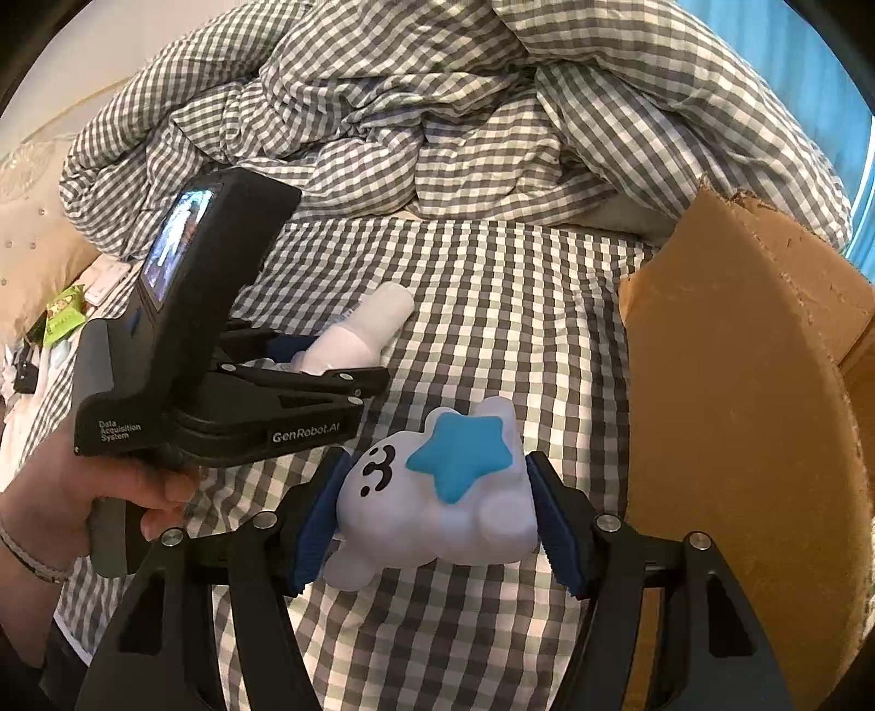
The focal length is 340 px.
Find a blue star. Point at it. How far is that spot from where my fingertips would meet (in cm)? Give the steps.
Where the fingertips would meet: at (440, 460), depth ≈ 12.9 cm
Blue star: at (466, 448), depth ≈ 8.3 cm
Forward = object depth - fingertip depth = 8.3 - 12.9 = -4.6 cm
Right of the fingertips ≈ 0.6 cm
Down from the fingertips ≈ -1.6 cm
Total distance = sqrt(forward^2 + right^2 + down^2) = sqrt((-4.6)^2 + 0.6^2 + (-1.6)^2) = 4.9 cm
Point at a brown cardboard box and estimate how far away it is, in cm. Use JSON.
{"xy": [706, 339], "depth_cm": 11.1}
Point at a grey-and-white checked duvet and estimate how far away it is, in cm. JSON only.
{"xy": [481, 117], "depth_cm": 29.5}
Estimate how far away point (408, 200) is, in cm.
38.4
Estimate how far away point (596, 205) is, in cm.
31.1
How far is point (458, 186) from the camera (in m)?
0.333
